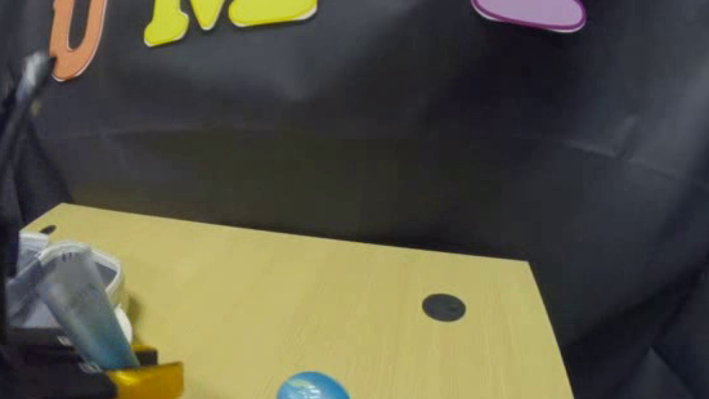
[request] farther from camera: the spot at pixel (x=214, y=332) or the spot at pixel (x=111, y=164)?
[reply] the spot at pixel (x=111, y=164)
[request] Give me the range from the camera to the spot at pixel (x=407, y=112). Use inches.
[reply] 22.2 inches
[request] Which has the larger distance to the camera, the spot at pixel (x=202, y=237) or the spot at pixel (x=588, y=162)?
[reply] the spot at pixel (x=202, y=237)
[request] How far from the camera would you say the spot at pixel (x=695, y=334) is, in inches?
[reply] 22.2 inches
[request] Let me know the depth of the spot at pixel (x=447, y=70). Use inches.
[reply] 20.7 inches
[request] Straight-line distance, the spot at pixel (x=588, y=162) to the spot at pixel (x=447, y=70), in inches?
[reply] 10.5 inches
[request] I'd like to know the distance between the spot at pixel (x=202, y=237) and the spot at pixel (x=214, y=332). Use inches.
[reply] 10.4 inches
